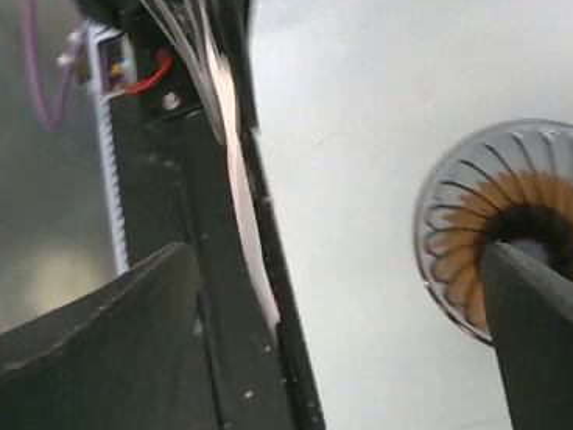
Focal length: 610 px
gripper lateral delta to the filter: right 107 mm
